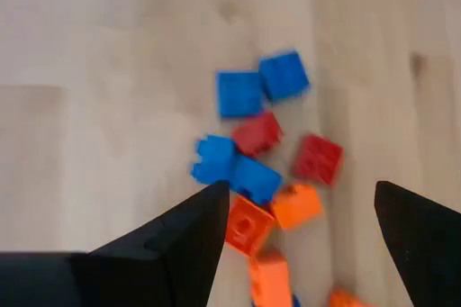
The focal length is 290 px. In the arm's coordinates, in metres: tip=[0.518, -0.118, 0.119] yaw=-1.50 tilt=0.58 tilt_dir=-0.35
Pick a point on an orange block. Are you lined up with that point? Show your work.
Orange block: pixel (295, 206)
Going straight down, the gripper lands at: (252, 199)
Gap right in the picture ~ 0.033 m
Gap up in the picture ~ -0.006 m
Picture right, in the arm's axes = (cos(yaw), sin(yaw)) = (cos(-1.50), sin(-1.50)) = (0.071, -0.997)
Picture up, in the arm's axes = (-sin(yaw), cos(yaw)) = (0.997, 0.071)
Move = gap right * picture right + gap up * picture up = 0.033 * (0.071, -0.997) + (-0.006) * (0.997, 0.071) = (-0.004, -0.033) m
New position = tip + move = (0.518, -0.118) + (-0.004, -0.033) = (0.514, -0.151) m
Length of the move = sqrt((-0.004)**2 + (-0.033)**2) = 0.033 m
Lined up (within 0.02 m)? 0.033 >= 0.02, so no
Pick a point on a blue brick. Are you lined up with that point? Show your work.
Blue brick: pixel (256, 181)
Going straight down, the gripper lands at: (252, 199)
Gap right in the picture ~ 0.002 m
Gap up in the picture ~ 0.012 m
Picture right, in the arm's axes = (cos(yaw), sin(yaw)) = (cos(-1.50), sin(-1.50)) = (0.071, -0.997)
Picture up, in the arm's axes = (-sin(yaw), cos(yaw)) = (0.997, 0.071)
Move = gap right * picture right + gap up * picture up = 0.002 * (0.071, -0.997) + 0.012 * (0.997, 0.071) = (0.012, -0.001) m
New position = tip + move = (0.518, -0.118) + (0.012, -0.001) = (0.530, -0.119) m
Length of the move = sqrt(0.012**2 + (-0.001)**2) = 0.012 m
Lined up (within 0.02 m)? 0.012 < 0.02, so yes
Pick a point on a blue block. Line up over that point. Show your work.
Blue block: pixel (282, 68)
Going straight down, the gripper lands at: (252, 199)
Gap right in the picture ~ 0.022 m
Gap up in the picture ~ 0.101 m
Picture right, in the arm's axes = (cos(yaw), sin(yaw)) = (cos(-1.50), sin(-1.50)) = (0.071, -0.997)
Picture up, in the arm's axes = (-sin(yaw), cos(yaw)) = (0.997, 0.071)
Move = gap right * picture right + gap up * picture up = 0.022 * (0.071, -0.997) + 0.101 * (0.997, 0.071) = (0.102, -0.015) m
New position = tip + move = (0.518, -0.118) + (0.102, -0.015) = (0.620, -0.133) m
Length of the move = sqrt(0.102**2 + (-0.015)**2) = 0.103 m
Lined up before moving (within 0.02 m)? 0.103 >= 0.02, so no
